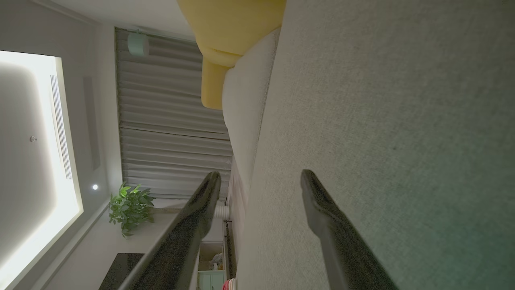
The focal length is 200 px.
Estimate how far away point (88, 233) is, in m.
3.002
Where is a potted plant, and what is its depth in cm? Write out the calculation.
Location: (131, 204)
Edge pixels: (131, 190), (131, 235)
Apparent span = 235 - 190 = 45 px
Real span ~ 73.0 cm
Depth = focal length * real span / apparent span = 200 * 73.0 / 45 = 324.4 cm
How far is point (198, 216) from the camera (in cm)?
7.8
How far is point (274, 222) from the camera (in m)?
0.264
